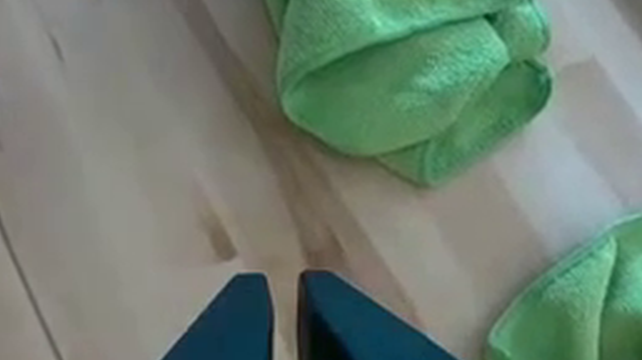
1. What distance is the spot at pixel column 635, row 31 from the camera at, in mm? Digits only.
452
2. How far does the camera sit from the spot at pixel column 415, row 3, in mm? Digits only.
369
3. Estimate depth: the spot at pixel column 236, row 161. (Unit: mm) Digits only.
365
